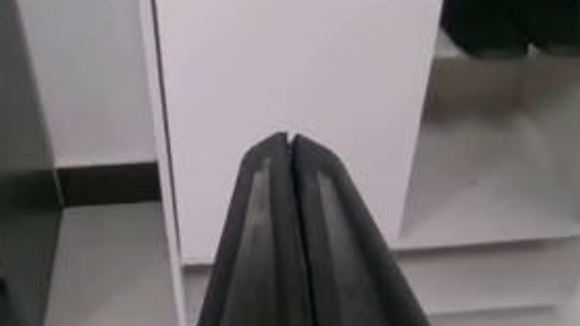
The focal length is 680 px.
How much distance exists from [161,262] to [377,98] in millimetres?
443

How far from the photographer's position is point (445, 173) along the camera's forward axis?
0.949 m

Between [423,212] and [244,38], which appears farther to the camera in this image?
[423,212]

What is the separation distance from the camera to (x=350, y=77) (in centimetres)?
71.5

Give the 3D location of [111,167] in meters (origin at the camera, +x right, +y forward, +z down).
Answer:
(-0.283, 1.055, 0.007)

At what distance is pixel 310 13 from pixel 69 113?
48.0cm

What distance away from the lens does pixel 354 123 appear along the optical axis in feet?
2.460

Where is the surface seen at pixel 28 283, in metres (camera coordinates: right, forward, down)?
(-0.340, 0.850, 0.157)

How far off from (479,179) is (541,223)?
100 millimetres

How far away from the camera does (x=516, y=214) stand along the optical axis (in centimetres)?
89.4

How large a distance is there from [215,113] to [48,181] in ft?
1.325

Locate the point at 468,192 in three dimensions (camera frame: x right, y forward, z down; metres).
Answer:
(0.237, 0.923, 0.040)

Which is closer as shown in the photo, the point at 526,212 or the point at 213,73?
the point at 213,73

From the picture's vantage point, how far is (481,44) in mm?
751

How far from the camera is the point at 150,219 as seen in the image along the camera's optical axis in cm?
107.1

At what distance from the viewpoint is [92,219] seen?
1.050m

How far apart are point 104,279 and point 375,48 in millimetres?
530

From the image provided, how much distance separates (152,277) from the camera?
3.204 feet

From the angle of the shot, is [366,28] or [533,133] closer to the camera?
[366,28]

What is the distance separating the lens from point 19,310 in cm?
81.9

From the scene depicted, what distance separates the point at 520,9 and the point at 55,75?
0.616 m
